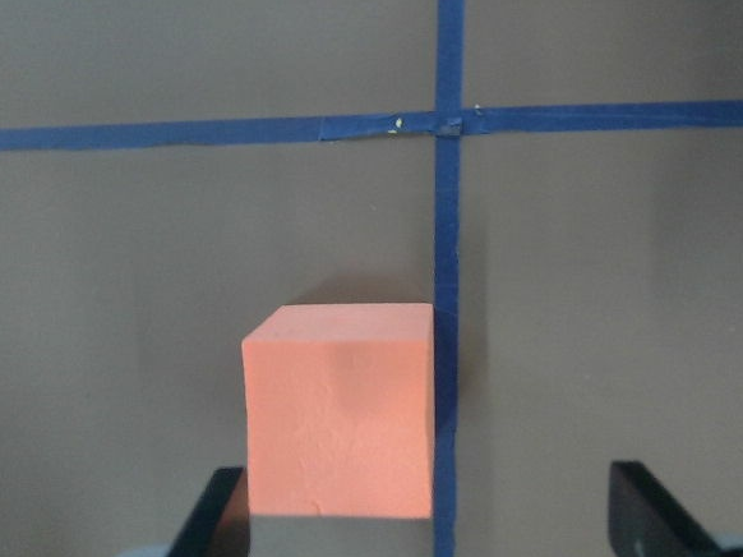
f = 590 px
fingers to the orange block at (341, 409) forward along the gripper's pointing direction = 1.1 in
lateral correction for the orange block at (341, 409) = Left
